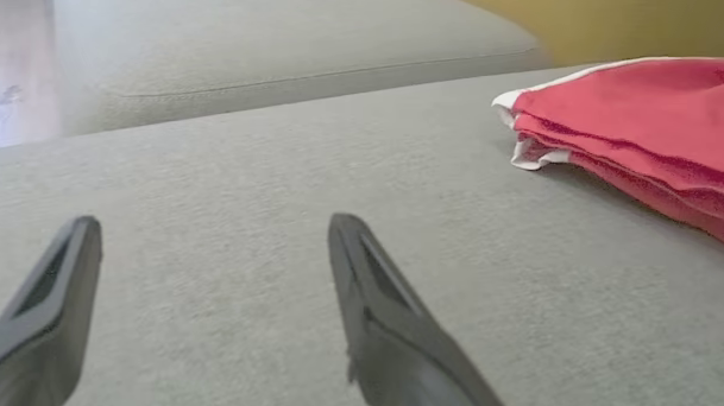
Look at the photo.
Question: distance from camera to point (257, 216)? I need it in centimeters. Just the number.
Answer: 26.0

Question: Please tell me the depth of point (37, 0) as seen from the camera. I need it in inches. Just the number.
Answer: 85.5

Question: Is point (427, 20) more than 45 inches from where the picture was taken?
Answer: No.

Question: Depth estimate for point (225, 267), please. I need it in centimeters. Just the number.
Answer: 22.8

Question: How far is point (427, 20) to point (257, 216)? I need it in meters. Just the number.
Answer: 0.516

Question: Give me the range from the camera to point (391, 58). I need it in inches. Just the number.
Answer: 25.0

